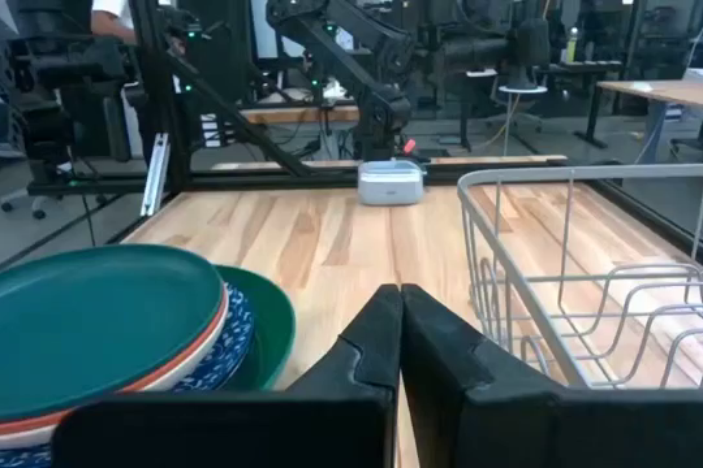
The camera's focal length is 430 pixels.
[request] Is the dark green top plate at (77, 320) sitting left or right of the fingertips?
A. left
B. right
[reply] A
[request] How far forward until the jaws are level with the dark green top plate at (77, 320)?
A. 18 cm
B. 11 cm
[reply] A
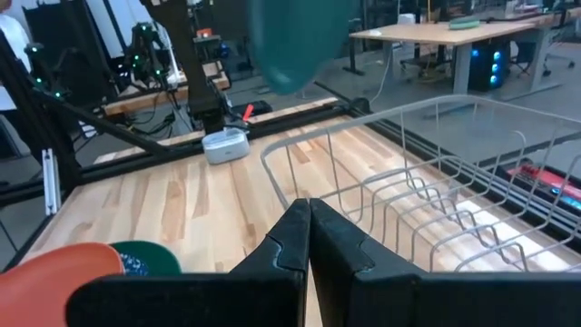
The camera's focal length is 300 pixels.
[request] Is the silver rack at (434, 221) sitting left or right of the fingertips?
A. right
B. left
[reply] A
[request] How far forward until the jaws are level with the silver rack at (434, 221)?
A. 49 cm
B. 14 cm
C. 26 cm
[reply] C
